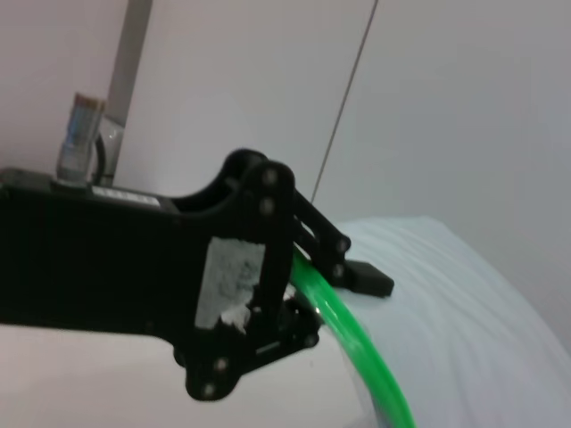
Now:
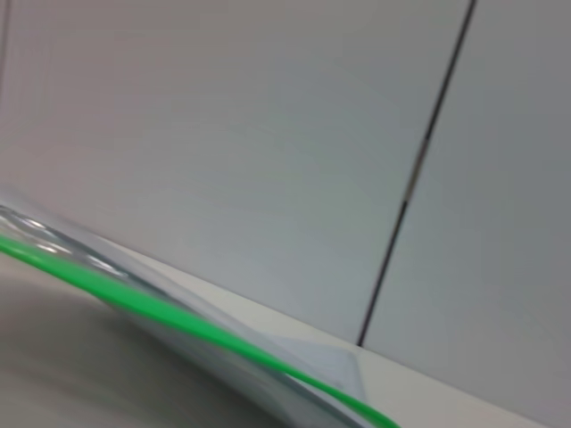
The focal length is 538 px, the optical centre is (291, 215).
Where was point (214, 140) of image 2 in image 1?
[536, 284]
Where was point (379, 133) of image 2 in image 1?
out of view
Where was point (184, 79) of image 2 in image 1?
[510, 218]
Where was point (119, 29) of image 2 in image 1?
[445, 162]
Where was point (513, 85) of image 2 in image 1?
out of view
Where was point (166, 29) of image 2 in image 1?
[499, 168]
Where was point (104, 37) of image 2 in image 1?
[428, 167]
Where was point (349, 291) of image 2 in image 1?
out of view
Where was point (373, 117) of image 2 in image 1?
out of view
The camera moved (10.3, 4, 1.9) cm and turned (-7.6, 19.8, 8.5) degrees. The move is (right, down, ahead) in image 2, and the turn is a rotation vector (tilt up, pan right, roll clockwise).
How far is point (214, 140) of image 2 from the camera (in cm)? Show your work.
In image 1: (536, 284)
Lens distortion: small
With the camera's turn undone = (536, 284) rotated by (7.6, -19.8, -8.5) degrees = (336, 189)
Parallax in x = 336 - 214 = 122 px
Pixels from centre = 336 - 291 = 45 px
Depth = (focal length * move right - pixels from centre * move ahead) / parallax = (538 * 10.3 - 45 * 1.9) / 122 = (5541.4 - 85.5) / 122 = 5455.9 / 122 = 44.7 cm
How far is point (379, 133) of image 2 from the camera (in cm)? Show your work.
In image 1: out of view, so can't triangulate
Depth by eye ~ 40.3 cm
